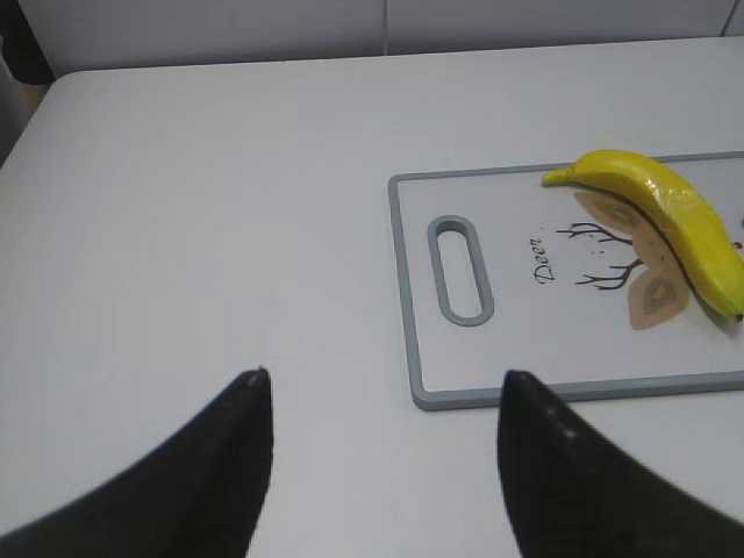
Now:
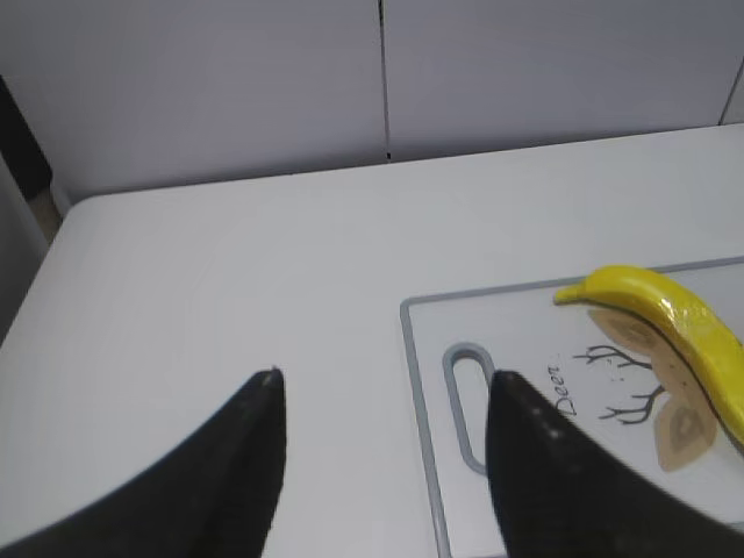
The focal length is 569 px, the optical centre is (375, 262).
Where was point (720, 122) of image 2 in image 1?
[722, 34]
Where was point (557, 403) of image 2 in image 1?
[536, 270]
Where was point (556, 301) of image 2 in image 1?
[544, 183]
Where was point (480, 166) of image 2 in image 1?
[479, 63]
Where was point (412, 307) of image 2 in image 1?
[400, 182]
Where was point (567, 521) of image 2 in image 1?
on the gripper
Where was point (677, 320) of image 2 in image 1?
[661, 198]
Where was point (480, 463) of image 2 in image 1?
[458, 318]
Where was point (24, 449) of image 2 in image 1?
[5, 291]
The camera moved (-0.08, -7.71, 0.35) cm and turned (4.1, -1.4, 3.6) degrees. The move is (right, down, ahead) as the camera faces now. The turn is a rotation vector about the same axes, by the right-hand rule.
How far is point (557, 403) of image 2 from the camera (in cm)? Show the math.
Same point in image 1: (536, 270)
Lens distortion: small
Corrected for the turn = (536, 270) rotated by (-4.1, 1.4, -3.6) degrees = (553, 300)
Parallax in y = 300 − 403 = -103 px
Pixels from centre = 300 − 262 = 38 px
Depth = (focal length × move down − pixels from centre × move ahead) / parallax = (569 × (-7.71) − 38 × 0.35) / (-103) = (-4386.99 − 13.3) / (-103) = -4400.29 / (-103) = 42.7 cm
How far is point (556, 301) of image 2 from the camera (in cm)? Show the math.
Same point in image 1: (544, 183)
Lens distortion: small
Corrected for the turn = (544, 183) rotated by (-4.1, 1.4, -3.6) degrees = (554, 213)
Parallax in y = 213 − 301 = -88 px
Pixels from centre = 213 − 262 = -49 px
Depth = (focal length × move down − pixels from centre × move ahead) / parallax = (569 × (-7.71) − (-49) × 0.35) / (-88) = (-4386.99 − (-17.15)) / (-88) = -4369.84 / (-88) = 49.7 cm
